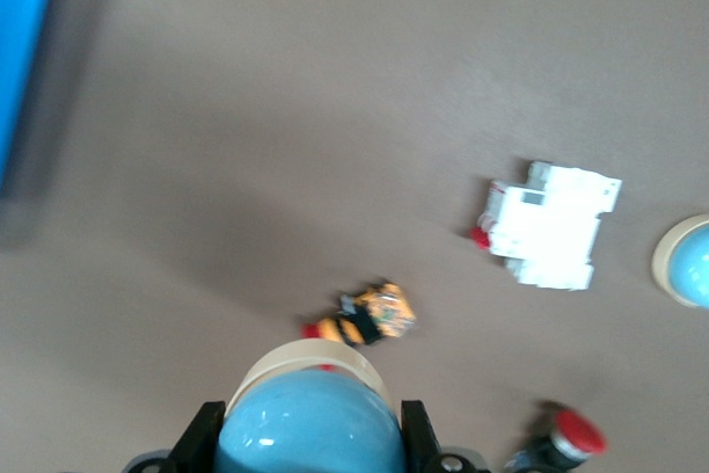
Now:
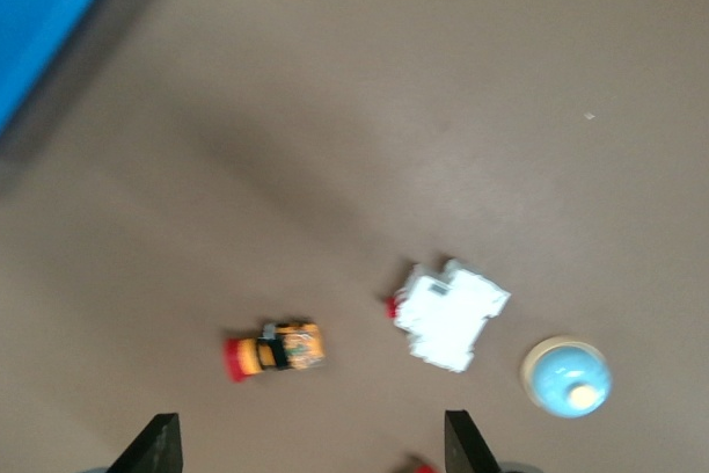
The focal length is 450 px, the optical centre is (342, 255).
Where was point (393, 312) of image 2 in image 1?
[485, 240]
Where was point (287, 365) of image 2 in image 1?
[379, 335]
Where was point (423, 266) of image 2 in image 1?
[501, 180]
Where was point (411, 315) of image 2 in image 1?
[507, 239]
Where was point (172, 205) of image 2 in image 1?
[203, 196]
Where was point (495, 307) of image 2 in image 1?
[608, 200]
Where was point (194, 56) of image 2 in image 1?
[178, 19]
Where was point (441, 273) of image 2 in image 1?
[528, 180]
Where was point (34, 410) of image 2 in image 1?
[130, 453]
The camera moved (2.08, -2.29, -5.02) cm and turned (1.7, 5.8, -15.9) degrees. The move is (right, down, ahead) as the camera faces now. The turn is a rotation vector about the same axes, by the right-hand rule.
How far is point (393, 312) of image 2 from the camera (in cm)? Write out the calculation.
In image 1: (485, 240)
Lens distortion: small
Corrected for the turn = (485, 240) rotated by (-1.7, -5.8, 15.9) degrees = (434, 286)
Parallax in x = 434 - 393 = 41 px
Pixels from centre = 434 - 342 = 92 px
Depth = (focal length * move right - pixels from centre * move ahead) / parallax = (450 * 2.08 - 92 * (-5.02)) / 41 = (936 - (-461.84)) / 41 = 1397.84 / 41 = 34.1 cm
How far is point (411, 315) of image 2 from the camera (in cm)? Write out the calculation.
In image 1: (507, 239)
Lens distortion: small
Corrected for the turn = (507, 239) rotated by (-1.7, -5.8, 15.9) degrees = (454, 291)
Parallax in x = 454 - 411 = 43 px
Pixels from centre = 454 - 342 = 112 px
Depth = (focal length * move right - pixels from centre * move ahead) / parallax = (450 * 2.08 - 112 * (-5.02)) / 43 = (936 - (-562.24)) / 43 = 1498.24 / 43 = 34.8 cm
